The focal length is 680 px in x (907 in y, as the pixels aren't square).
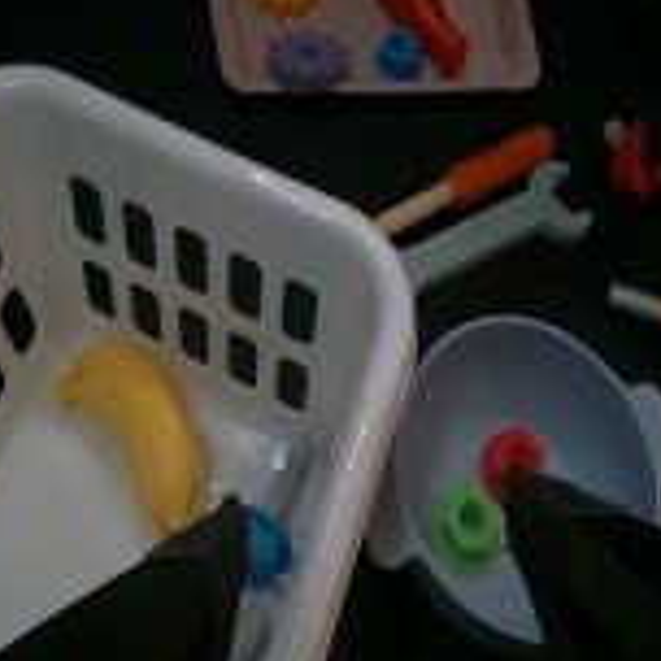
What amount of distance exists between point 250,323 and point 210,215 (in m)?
0.046

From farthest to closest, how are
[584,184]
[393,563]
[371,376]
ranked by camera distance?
1. [584,184]
2. [393,563]
3. [371,376]

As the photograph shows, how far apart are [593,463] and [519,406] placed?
0.044 meters

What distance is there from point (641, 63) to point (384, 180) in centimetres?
16.5

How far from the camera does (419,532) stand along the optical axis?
33.5 cm

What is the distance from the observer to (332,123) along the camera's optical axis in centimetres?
47.2

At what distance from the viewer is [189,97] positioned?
0.470 meters

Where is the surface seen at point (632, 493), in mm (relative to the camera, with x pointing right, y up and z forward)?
(150, -61, 327)

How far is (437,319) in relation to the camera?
40.7 cm

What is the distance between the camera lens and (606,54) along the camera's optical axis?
52.3cm

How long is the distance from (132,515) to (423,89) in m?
0.292

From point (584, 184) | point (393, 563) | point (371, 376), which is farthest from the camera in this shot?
point (584, 184)

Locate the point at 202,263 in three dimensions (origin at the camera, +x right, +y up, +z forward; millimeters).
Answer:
(-55, 21, 298)

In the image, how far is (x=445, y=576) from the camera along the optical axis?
31.8cm

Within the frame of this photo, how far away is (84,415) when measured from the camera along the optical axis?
0.361 meters

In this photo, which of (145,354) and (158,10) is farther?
(158,10)

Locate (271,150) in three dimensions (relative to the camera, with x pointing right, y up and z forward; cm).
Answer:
(-3.8, 8.8, 45.8)

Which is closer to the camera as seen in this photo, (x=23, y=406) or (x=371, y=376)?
(x=371, y=376)

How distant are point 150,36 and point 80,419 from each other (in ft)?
0.750

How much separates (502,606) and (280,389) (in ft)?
0.442

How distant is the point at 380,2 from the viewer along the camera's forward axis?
20.58 inches

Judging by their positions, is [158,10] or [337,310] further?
[158,10]

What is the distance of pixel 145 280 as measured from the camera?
0.332 meters
